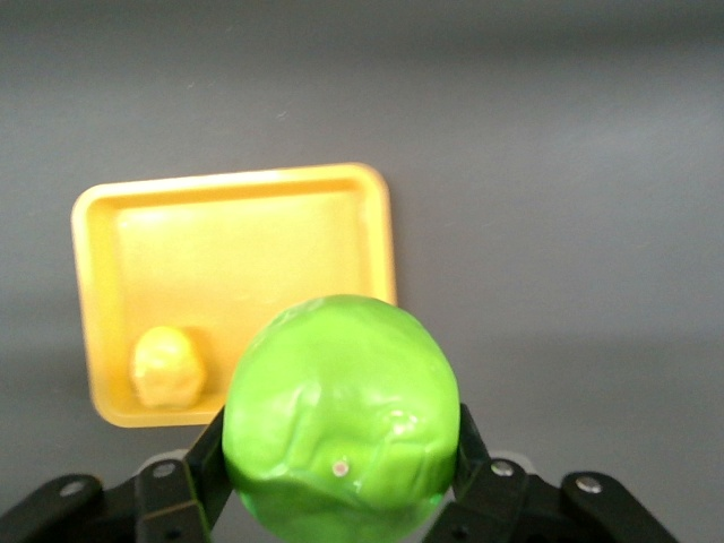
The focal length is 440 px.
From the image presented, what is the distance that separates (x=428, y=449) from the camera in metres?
0.12

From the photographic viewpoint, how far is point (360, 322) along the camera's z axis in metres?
0.13

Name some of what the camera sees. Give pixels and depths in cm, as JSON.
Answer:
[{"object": "apple", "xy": [342, 420], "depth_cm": 11.6}]

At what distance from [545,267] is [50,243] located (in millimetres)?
554

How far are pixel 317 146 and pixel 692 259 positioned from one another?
16.72 inches

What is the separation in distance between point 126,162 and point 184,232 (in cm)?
10.2

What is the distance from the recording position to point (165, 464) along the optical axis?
11.4 centimetres

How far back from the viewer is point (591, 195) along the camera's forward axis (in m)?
0.47

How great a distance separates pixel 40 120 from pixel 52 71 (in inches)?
2.16

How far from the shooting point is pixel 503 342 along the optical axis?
482mm

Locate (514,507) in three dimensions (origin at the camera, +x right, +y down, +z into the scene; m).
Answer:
(0.033, 0.052, 0.096)

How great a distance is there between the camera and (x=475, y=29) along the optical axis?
18.12 inches

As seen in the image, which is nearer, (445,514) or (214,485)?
(445,514)

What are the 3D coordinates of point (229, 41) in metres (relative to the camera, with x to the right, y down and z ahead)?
(-0.147, -0.251, 0.469)

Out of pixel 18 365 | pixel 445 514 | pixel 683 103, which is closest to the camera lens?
pixel 445 514

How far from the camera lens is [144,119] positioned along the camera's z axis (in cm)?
47.8

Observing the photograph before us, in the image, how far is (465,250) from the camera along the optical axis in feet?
1.56

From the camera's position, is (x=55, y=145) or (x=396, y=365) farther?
(x=55, y=145)
